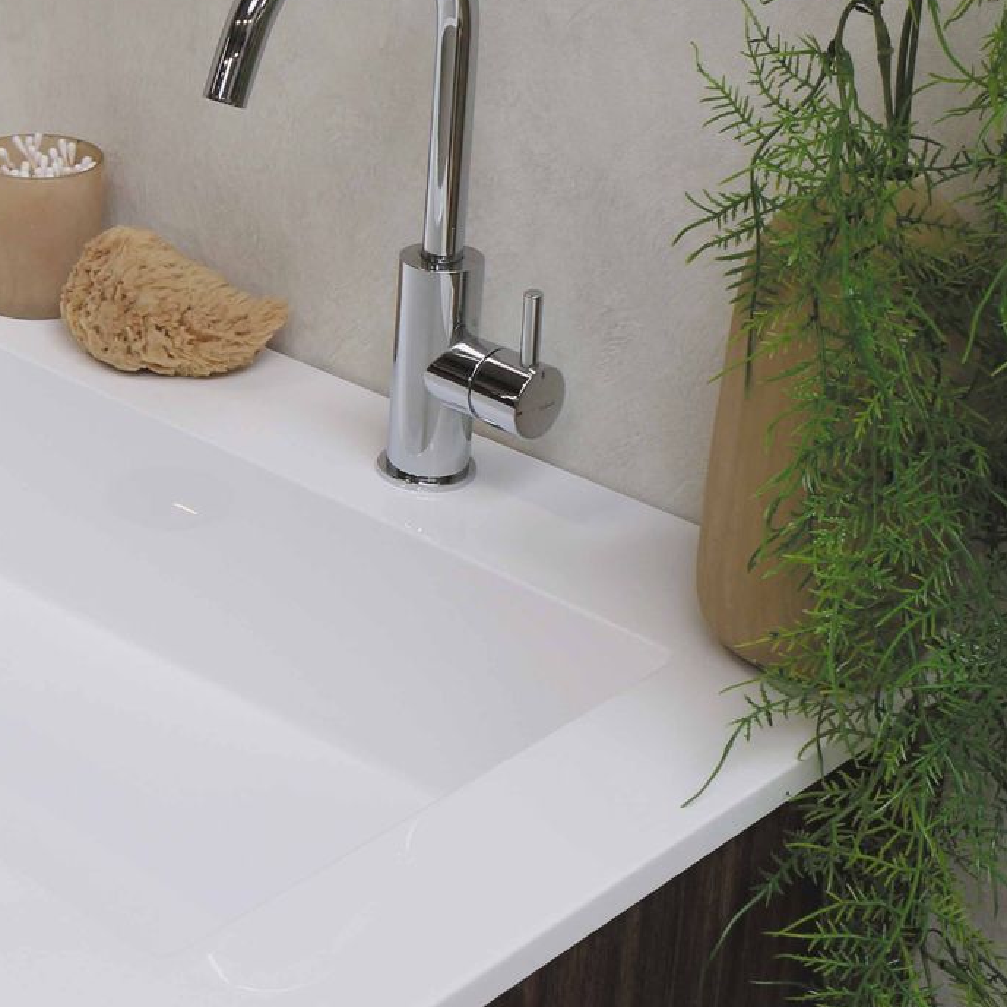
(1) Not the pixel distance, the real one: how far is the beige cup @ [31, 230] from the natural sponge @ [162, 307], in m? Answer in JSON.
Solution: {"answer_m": 0.11}
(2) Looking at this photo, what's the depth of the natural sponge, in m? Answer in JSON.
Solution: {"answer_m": 2.00}
